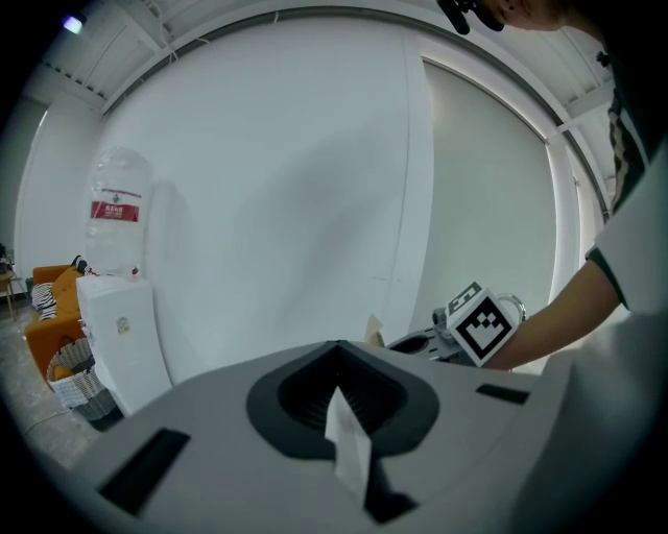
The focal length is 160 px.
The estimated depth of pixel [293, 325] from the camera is 45.3 cm.
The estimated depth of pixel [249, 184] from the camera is 42.6 cm.
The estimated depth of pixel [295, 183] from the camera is 42.5 cm.
